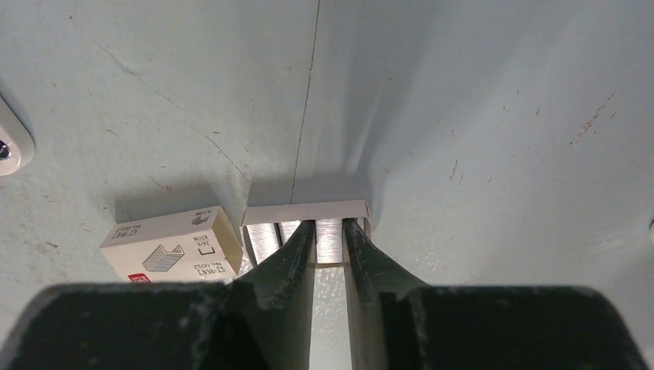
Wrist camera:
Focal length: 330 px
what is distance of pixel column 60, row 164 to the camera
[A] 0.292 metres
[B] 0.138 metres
[B] 0.138 metres
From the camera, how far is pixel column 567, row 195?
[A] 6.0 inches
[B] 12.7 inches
[A] 6.0 inches
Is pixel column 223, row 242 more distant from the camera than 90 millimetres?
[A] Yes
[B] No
[A] Yes
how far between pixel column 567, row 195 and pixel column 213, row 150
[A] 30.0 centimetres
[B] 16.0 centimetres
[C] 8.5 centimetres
[B] 16.0 centimetres
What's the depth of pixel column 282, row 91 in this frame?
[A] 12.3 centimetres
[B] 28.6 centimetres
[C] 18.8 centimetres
[A] 12.3 centimetres
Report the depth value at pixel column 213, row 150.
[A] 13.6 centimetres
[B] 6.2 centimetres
[A] 13.6 centimetres
